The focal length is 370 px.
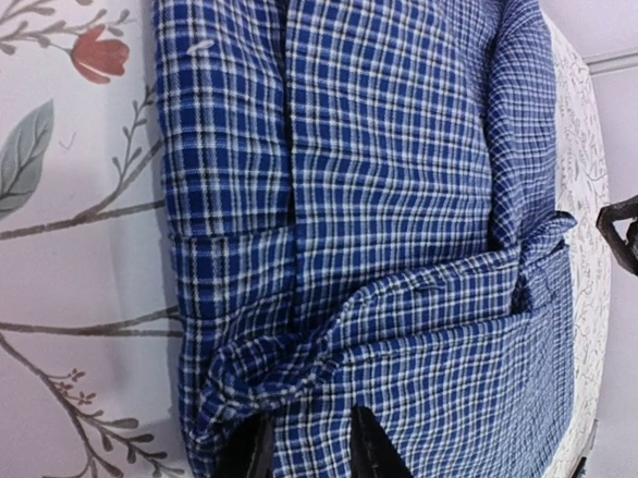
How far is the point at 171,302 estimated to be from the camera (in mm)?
90

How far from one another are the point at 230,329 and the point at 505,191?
13.3 centimetres

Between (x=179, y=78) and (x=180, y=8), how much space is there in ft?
0.064

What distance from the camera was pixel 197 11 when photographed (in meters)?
0.075

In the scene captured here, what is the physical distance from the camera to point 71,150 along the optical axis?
7.4 centimetres

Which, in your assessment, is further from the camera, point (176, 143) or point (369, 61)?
point (369, 61)

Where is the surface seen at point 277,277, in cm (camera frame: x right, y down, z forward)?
(-1.1, 1.0, 9.4)

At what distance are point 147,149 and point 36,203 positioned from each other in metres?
0.031

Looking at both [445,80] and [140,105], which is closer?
[140,105]

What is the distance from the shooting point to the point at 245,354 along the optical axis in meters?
0.088

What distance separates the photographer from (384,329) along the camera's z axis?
0.375 feet

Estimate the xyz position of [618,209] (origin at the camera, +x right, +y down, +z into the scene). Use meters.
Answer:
(0.211, -0.020, 0.202)

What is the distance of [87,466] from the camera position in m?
0.072

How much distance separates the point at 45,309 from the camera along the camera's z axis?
0.229 ft

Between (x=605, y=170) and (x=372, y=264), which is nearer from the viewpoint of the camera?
(x=372, y=264)

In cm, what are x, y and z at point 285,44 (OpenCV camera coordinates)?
(-0.9, -5.3, 9.2)

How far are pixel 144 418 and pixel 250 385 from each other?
0.105ft

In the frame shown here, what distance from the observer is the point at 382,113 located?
0.365 feet

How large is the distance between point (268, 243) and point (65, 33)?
0.078 meters

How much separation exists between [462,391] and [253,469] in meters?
0.095

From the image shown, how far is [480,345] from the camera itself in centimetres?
13.1

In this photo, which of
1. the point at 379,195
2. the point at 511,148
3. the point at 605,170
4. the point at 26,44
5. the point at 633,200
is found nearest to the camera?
the point at 26,44

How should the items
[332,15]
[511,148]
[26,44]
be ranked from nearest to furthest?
[26,44], [332,15], [511,148]
